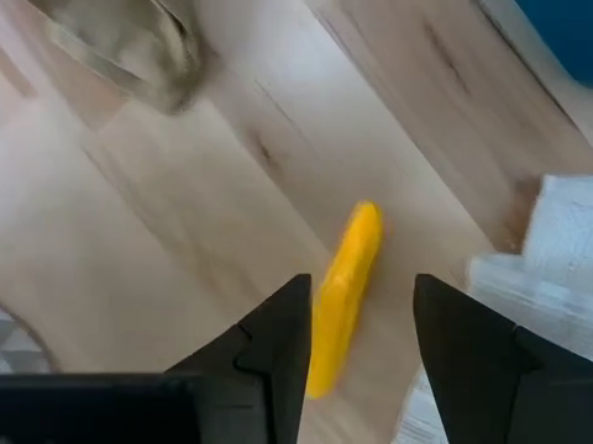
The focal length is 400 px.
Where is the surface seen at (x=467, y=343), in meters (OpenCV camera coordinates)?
(0.032, 0.023, 0.072)

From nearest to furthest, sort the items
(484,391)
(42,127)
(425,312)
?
(484,391) → (425,312) → (42,127)

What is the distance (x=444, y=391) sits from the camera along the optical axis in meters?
0.083

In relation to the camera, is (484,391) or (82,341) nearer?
(484,391)

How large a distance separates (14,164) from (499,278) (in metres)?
0.162

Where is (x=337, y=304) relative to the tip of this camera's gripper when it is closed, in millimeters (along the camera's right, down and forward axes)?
(-7, 5, 15)

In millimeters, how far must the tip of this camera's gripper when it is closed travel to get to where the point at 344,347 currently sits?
29

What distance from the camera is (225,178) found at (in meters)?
0.138

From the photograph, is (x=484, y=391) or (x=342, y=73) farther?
(x=342, y=73)

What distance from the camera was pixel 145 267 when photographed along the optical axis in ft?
0.474

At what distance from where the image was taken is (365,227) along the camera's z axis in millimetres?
123

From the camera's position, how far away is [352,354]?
13.7 centimetres

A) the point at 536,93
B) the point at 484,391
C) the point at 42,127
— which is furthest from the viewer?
the point at 42,127

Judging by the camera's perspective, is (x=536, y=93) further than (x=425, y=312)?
Yes

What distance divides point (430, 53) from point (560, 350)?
9.9 centimetres

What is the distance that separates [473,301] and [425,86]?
7.5 centimetres

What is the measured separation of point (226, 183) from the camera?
138 millimetres

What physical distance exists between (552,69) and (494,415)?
0.111 metres

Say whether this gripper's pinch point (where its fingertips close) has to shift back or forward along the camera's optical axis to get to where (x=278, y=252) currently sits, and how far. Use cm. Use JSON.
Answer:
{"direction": "forward", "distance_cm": 3.0}

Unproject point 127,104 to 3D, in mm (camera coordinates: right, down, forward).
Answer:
(-56, -40, 141)

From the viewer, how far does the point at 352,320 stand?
12.7cm

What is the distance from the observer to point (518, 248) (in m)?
0.125

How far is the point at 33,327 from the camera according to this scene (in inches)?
5.92

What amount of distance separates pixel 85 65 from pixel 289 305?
114 millimetres

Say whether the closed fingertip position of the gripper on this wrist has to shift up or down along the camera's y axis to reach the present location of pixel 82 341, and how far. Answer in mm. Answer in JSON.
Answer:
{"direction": "down", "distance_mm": 23}

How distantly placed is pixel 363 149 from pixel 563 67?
6.9cm

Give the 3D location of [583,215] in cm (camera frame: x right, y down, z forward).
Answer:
(7.5, -0.2, 9.7)
